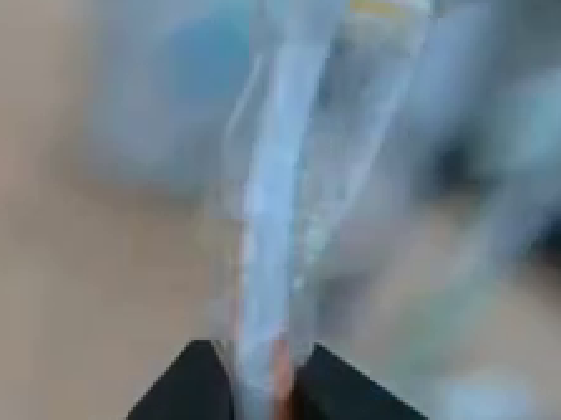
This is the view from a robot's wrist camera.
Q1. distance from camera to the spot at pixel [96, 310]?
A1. About 33.0 cm.

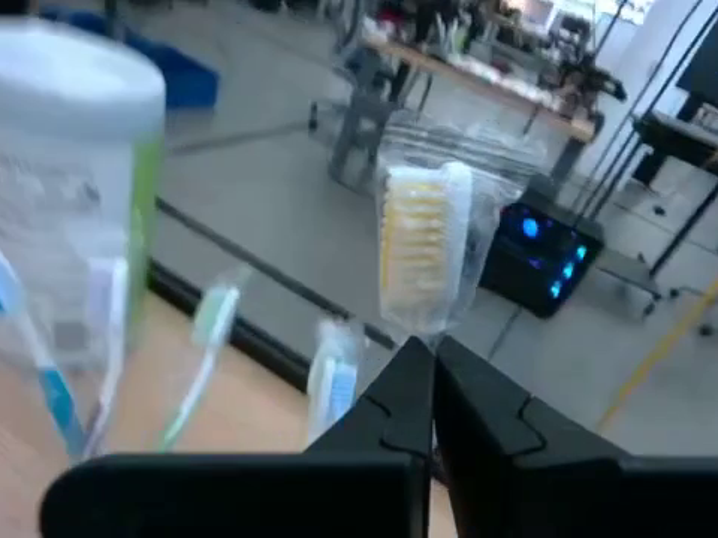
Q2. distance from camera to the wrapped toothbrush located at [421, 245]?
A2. About 11.1 cm.

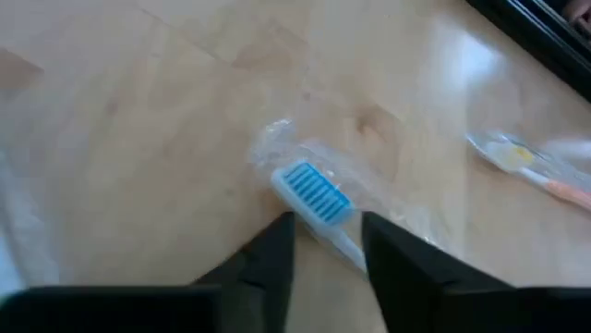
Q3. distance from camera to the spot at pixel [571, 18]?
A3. About 31.4 cm.

